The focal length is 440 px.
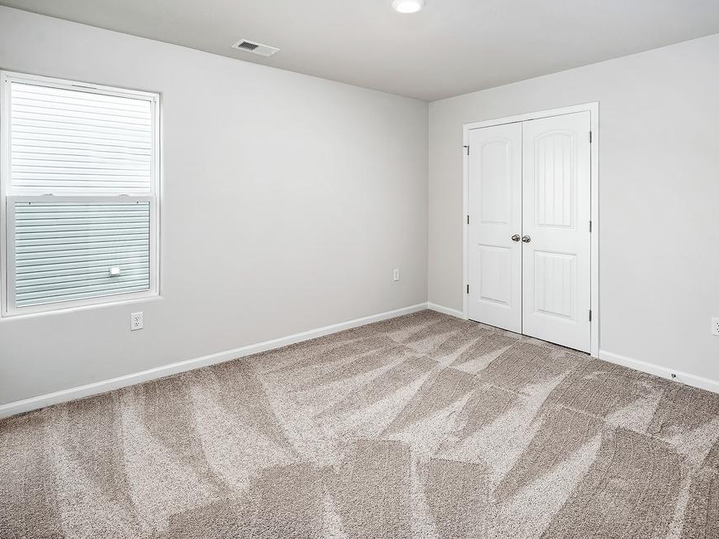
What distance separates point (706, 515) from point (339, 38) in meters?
3.34

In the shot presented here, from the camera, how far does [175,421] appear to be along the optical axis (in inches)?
106

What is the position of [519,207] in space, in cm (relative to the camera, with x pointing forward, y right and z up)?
(430, 156, 60)

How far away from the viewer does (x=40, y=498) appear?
198 centimetres

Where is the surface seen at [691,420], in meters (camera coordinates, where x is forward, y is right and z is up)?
(2.69, 2.03, -0.92)

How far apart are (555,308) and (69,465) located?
3.82 metres

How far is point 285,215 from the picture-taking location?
3952 millimetres

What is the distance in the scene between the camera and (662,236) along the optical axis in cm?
331

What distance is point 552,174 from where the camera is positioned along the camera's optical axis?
157 inches

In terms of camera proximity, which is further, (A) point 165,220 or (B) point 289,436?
(A) point 165,220

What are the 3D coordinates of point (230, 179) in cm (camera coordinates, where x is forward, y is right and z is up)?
(358, -105, 73)

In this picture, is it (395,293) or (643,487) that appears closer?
(643,487)

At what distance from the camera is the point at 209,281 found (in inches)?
139

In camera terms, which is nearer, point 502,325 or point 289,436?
point 289,436

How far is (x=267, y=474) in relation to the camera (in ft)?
7.07

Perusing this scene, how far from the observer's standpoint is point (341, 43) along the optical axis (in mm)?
3182

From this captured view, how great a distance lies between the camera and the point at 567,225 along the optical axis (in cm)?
392

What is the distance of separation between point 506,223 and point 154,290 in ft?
10.7

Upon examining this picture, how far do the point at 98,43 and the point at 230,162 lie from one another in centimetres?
114

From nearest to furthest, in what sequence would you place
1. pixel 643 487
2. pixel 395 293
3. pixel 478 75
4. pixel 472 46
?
1. pixel 643 487
2. pixel 472 46
3. pixel 478 75
4. pixel 395 293

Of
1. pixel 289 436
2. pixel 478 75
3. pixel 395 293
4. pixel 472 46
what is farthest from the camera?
pixel 395 293

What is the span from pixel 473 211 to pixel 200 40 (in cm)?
302

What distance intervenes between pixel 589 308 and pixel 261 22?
338 cm
